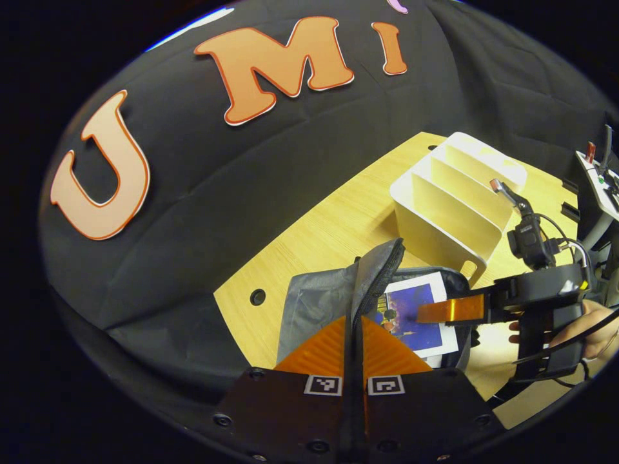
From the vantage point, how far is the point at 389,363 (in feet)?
0.243

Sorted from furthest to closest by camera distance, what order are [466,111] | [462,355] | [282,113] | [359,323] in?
[466,111], [282,113], [462,355], [359,323]

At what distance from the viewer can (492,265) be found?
335 mm

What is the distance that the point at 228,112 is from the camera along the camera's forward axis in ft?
1.085

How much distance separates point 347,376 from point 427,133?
115.3 centimetres

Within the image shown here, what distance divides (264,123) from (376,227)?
428mm

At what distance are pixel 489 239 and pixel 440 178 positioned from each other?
0.213m

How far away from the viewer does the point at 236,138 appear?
38.8cm

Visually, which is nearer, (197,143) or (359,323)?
(359,323)

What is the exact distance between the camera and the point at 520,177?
31.8 cm

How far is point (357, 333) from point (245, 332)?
49.3cm

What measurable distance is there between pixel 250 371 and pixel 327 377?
0.034 meters

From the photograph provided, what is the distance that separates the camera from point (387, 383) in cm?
5.6

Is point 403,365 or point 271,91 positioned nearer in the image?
point 403,365

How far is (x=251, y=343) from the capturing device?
459mm

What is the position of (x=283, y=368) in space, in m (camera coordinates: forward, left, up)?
(0.077, 0.016, -0.072)

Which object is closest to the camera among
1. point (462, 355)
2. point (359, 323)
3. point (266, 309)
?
point (359, 323)

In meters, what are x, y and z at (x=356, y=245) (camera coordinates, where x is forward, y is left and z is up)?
(0.542, -0.125, -0.042)

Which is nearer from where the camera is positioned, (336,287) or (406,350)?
(406,350)

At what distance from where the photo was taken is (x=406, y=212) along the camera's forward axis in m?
0.346

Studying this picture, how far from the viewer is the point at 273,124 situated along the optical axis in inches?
16.56

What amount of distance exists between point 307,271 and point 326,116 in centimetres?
49.1

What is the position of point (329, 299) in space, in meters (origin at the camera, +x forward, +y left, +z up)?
(0.435, -0.040, -0.172)
